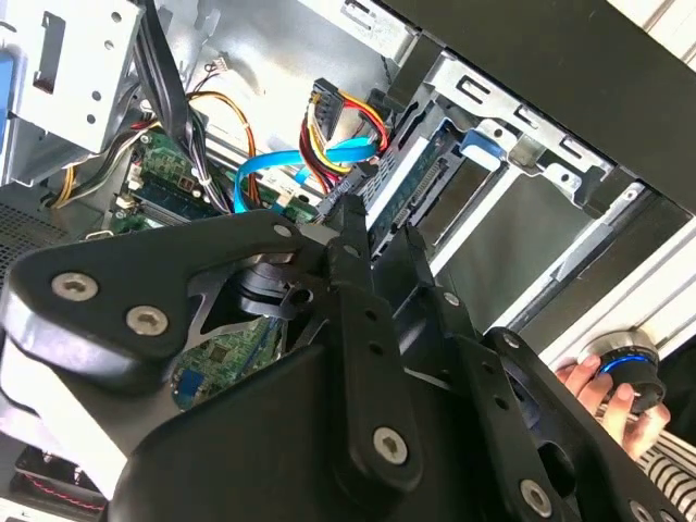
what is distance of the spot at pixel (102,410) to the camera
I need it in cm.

6.2 centimetres, roughly.

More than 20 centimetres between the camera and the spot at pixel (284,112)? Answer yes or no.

Yes.

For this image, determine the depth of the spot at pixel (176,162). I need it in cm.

Roughly 32.9 centimetres.

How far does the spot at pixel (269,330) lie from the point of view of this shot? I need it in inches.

16.1 inches from the camera.

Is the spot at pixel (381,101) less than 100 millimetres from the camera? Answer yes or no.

No.

